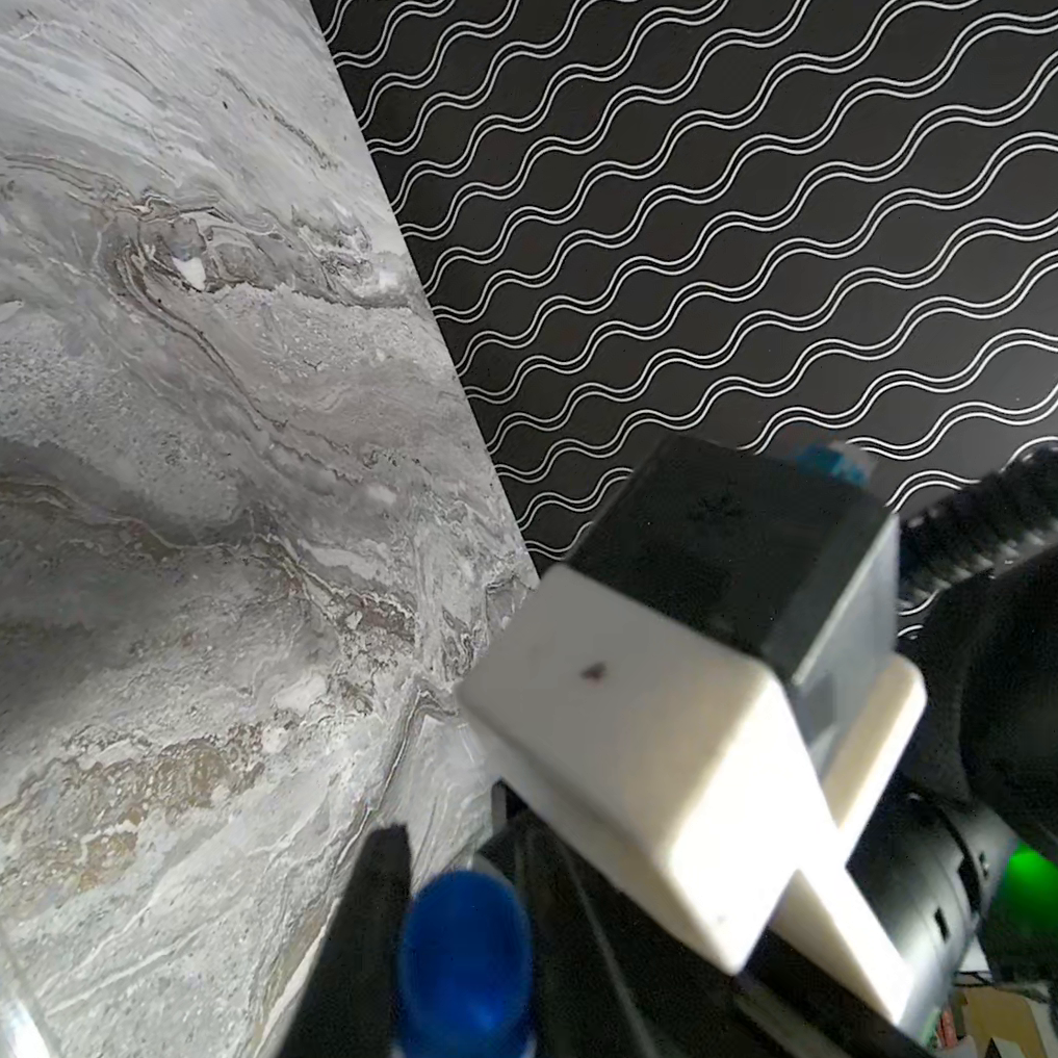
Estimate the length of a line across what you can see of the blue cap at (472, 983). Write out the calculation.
Actual span ~ 1.3 cm
Opposite edges: (397, 983), (531, 983)
Span in the image = 531 - 397 = 134 px
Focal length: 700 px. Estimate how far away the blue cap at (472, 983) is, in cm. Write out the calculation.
Depth = focal length * actual span / span in the image = 700 * 1.3 / 134 = 6.8 cm
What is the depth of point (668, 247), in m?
0.607
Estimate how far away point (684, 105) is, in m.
0.578
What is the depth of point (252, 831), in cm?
30.7
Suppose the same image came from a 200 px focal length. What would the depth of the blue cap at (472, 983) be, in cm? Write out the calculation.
Depth = focal length * actual span / span in the image = 200 * 1.3 / 134 = 1.9 cm
